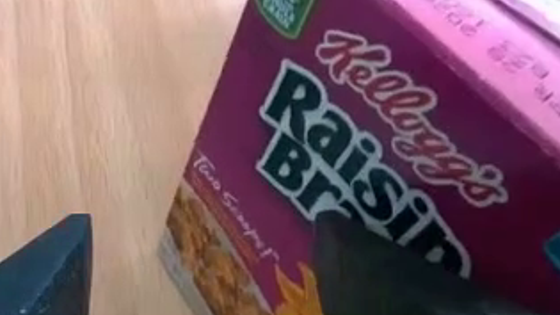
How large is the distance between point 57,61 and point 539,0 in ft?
0.560

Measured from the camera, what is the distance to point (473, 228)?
0.090 meters

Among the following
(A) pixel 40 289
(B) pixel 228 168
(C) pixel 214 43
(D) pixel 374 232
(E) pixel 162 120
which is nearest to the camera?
(A) pixel 40 289

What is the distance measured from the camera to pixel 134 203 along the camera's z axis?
0.187 m

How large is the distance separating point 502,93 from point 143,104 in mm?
154

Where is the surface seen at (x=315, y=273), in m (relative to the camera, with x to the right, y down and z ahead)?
(0.006, 0.021, 0.112)

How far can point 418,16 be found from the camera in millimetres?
87

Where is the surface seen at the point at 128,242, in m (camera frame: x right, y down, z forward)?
(-0.048, 0.027, 0.178)

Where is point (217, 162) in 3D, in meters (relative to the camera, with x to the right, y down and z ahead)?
(-0.015, 0.001, 0.135)

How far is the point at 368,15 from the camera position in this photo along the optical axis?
9.1 centimetres

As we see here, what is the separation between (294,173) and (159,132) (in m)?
0.103

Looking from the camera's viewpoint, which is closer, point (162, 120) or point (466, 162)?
point (466, 162)

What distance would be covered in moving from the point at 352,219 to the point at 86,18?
169mm

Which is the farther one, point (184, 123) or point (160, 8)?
point (160, 8)

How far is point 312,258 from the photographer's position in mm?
121

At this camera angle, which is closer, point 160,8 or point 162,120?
point 162,120

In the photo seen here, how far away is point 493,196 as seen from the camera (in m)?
0.085

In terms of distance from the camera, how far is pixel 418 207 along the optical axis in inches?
3.77

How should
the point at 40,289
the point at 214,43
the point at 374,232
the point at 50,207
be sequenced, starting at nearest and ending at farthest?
the point at 40,289
the point at 374,232
the point at 50,207
the point at 214,43

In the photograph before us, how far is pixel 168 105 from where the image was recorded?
216 mm

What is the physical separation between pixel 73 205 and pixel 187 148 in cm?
4.6

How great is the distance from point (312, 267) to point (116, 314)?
77 millimetres

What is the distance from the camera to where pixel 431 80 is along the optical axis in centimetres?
8.6
